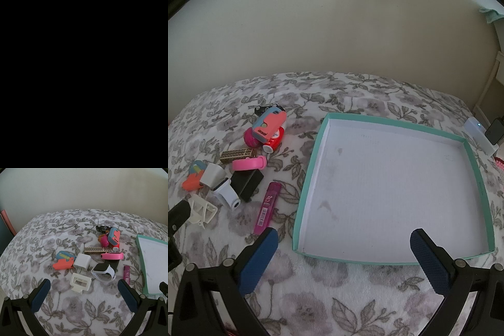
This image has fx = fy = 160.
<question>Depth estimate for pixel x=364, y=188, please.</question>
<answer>221mm</answer>
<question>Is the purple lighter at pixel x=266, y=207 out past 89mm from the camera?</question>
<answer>yes</answer>
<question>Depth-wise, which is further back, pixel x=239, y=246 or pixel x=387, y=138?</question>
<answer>pixel x=387, y=138</answer>
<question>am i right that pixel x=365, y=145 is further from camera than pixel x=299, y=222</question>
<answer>yes</answer>
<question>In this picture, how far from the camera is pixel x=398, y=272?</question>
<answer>155mm</answer>
